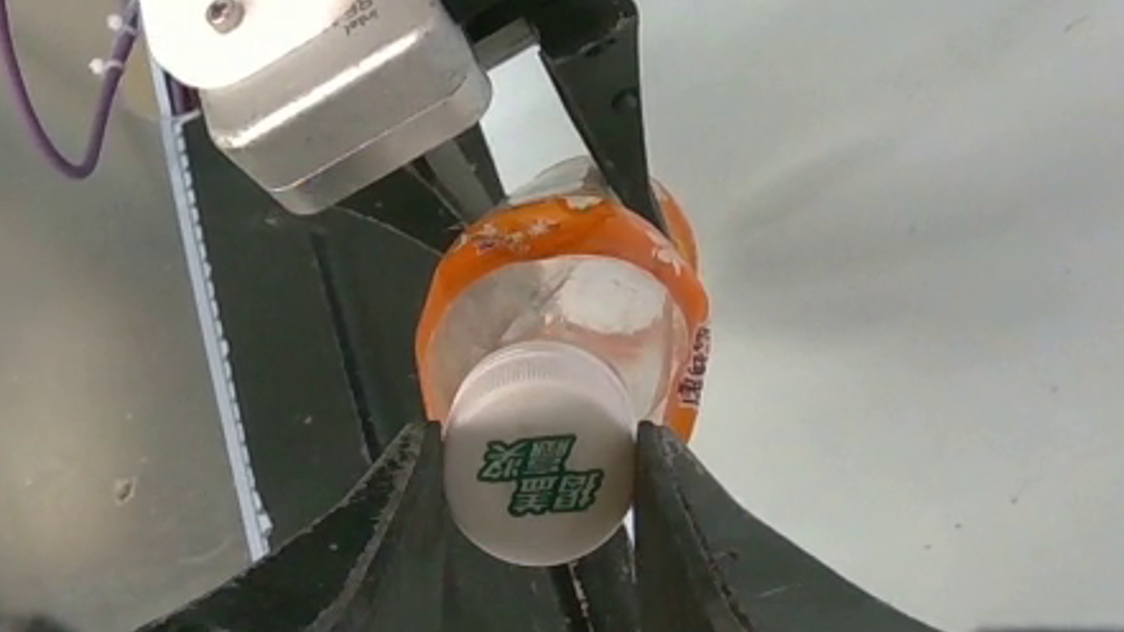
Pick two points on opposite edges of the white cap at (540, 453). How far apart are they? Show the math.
Physical span ≈ 3.3 cm
Opposite edges: (540, 342), (540, 564)
Span in pixels = 564 - 342 = 222 px
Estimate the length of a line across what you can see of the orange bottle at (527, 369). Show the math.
Physical span ≈ 6.0 cm
Opposite edges: (425, 393), (706, 329)
Span in pixels = sqrt((706 - 425)^2 + (393 - 329)^2) = 288 px
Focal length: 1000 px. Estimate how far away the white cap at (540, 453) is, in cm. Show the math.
Distance = focal length * physical span / span in pixels = 1000 * 3.3 / 222 = 14.9 cm
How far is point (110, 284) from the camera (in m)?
0.510
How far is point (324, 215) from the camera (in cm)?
47.3
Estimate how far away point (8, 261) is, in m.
0.540
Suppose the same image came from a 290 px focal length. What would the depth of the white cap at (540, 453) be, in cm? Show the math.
Distance = focal length * physical span / span in pixels = 290 * 3.3 / 222 = 4.3 cm
